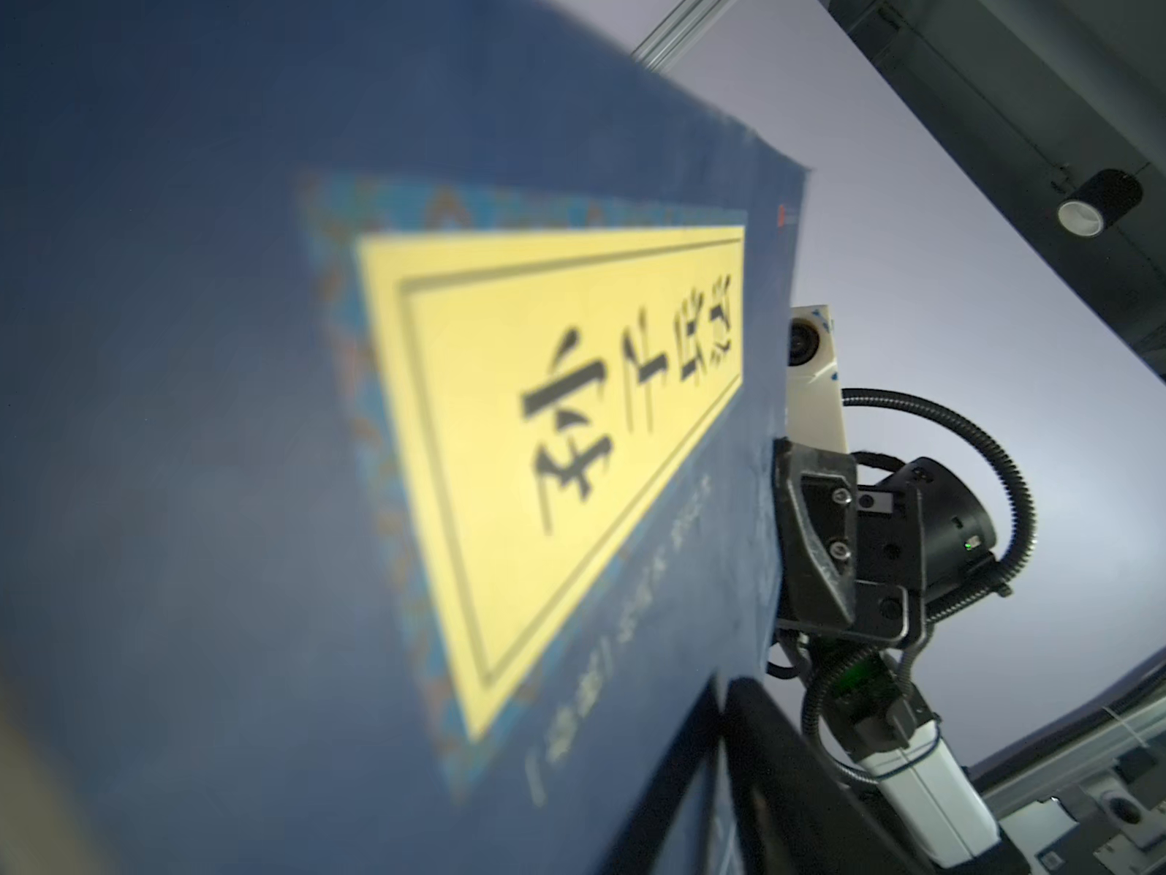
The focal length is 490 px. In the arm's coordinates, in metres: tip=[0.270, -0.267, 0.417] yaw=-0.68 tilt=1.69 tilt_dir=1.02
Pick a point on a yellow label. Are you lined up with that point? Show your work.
Yellow label: at (558, 346)
Where the gripper would land if lowered vertically: (570, 715)
Error right in the picture ≈ -0.051 m
Error up in the picture ≈ -0.024 m (as if seen from straight overhead; perspective puts the point's pixel above the landing spot)
Picture right, in the arm's axes = (cos(yaw), sin(yaw)) = (cos(-0.68), sin(-0.68)) = (0.778, -0.629)
Picture up, in the arm's axes = (-sin(yaw), cos(yaw)) = (0.629, 0.778)
Move = error right × picture right + error up × picture up = -0.051 × (0.778, -0.629) + (-0.024) × (0.629, 0.778) = (-0.055, 0.013) m
Target = tip + move = (0.270, -0.267) + (-0.055, 0.013) = (0.215, -0.254) m
Length of the move = √((-0.055)² + 0.013²) = 0.057 m
Lined up (within 0.02 m)? 0.057 ≥ 0.02, so no
